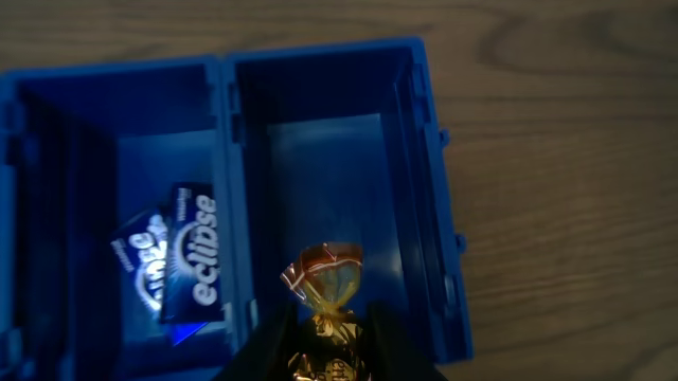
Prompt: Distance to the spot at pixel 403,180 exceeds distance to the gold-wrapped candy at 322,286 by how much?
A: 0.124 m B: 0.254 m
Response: A

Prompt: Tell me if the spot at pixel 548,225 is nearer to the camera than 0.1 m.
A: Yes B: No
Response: B

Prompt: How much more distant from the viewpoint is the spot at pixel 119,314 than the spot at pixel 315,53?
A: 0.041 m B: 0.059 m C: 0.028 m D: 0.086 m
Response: A

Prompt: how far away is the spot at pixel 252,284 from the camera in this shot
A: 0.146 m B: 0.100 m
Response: A

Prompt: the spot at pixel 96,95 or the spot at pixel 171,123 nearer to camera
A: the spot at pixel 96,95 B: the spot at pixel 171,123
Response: A

